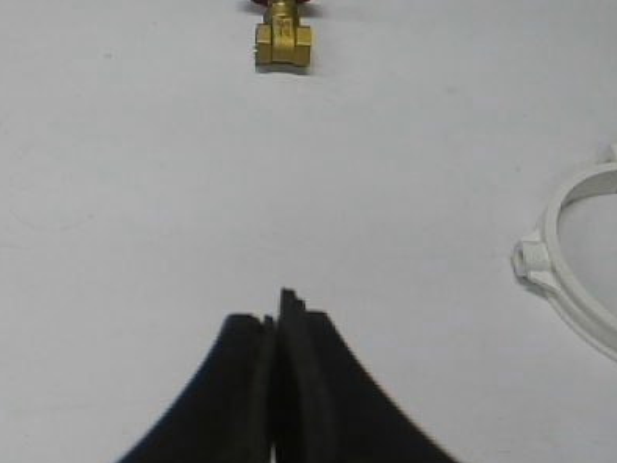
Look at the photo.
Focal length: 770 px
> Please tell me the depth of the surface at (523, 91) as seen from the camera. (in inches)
19.1 in
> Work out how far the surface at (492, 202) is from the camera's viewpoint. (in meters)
0.426 m
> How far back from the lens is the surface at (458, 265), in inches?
15.6 in
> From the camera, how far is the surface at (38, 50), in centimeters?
45.6 cm
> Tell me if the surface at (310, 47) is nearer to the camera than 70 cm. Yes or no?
yes
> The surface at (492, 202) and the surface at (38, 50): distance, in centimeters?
28.2 cm
